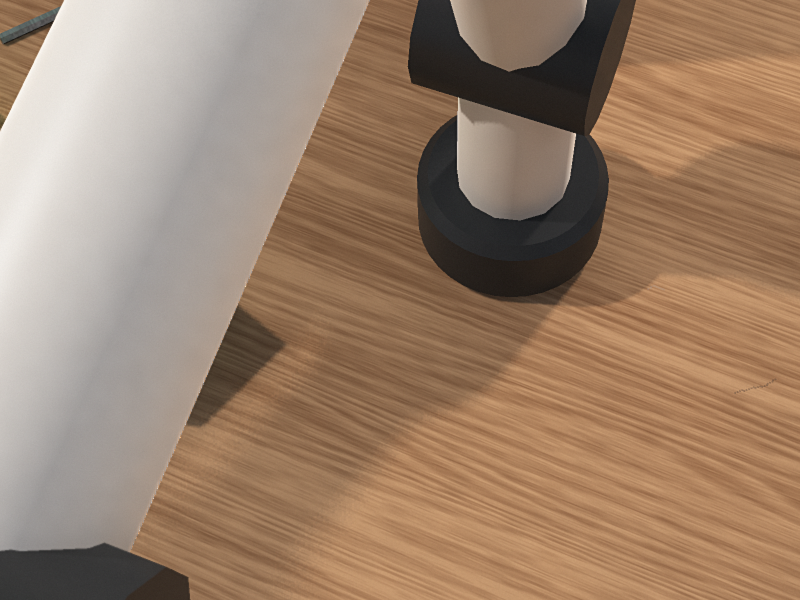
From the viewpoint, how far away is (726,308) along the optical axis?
1.813 ft

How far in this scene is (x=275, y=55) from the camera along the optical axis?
0.208m

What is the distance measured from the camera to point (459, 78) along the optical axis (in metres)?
0.459

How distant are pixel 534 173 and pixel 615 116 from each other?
102mm

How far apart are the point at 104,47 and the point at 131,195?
0.022 metres

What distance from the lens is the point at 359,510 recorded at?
20.38 inches

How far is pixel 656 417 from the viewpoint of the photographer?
53.2cm

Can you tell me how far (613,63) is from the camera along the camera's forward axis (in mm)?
476

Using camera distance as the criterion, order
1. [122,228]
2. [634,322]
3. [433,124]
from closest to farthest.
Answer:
[122,228] → [634,322] → [433,124]

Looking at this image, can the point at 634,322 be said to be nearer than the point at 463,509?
No

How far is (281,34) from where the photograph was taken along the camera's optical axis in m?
0.208

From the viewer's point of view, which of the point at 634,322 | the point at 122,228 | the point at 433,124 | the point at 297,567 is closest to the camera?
the point at 122,228

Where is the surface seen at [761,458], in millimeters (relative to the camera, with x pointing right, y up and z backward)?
(129, -57, -523)

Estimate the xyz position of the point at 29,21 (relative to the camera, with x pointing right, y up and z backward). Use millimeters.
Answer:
(-157, 118, -622)

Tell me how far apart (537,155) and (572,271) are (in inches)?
2.68

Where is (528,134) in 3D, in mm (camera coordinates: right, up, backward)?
(43, 55, -485)

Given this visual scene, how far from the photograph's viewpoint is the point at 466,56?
1.482 feet

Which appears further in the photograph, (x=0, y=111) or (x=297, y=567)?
(x=0, y=111)

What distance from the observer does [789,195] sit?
57.6cm

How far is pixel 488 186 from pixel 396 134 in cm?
8.7

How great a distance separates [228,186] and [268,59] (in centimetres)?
1.9

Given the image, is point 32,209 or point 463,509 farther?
point 463,509

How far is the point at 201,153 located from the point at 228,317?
2.6cm
